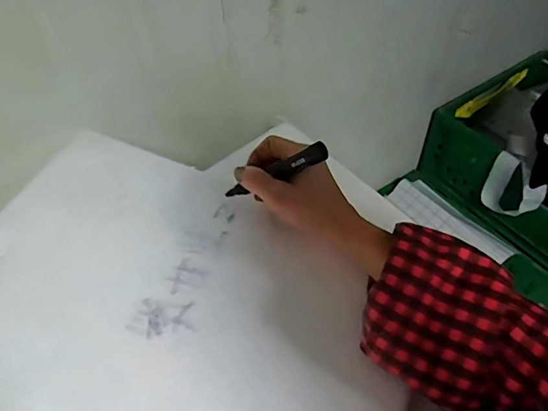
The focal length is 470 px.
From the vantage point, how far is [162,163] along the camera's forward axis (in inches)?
19.83

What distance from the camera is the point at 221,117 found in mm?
680

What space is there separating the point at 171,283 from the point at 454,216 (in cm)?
81.8

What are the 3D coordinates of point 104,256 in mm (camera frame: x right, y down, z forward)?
(-157, 48, 433)

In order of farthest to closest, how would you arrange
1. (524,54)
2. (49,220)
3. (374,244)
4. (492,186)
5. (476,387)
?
(524,54) → (492,186) → (49,220) → (374,244) → (476,387)

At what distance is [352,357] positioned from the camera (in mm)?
402

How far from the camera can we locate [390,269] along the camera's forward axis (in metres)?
0.377

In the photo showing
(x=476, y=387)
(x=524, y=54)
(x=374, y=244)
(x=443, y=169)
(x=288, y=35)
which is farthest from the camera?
(x=524, y=54)

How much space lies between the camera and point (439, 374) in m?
0.369

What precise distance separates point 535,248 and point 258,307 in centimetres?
83.8

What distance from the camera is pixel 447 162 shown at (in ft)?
3.583

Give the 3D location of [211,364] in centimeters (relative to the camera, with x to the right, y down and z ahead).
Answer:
(-5.2, 13.2, 38.7)

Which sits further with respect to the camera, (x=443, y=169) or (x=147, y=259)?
(x=443, y=169)

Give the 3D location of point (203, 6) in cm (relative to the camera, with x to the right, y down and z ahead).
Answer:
(-8.5, -24.0, 56.1)

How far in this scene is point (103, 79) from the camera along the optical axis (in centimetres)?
51.8

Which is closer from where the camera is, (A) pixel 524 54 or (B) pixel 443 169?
(B) pixel 443 169

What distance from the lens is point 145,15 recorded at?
0.522 m

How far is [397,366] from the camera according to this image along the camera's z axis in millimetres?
373

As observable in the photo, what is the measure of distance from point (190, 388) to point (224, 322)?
2.39 inches

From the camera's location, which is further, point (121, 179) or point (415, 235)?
point (121, 179)

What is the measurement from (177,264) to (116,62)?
24.4 centimetres

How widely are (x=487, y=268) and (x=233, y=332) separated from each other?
21.9 centimetres

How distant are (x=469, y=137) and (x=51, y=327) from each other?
0.912m
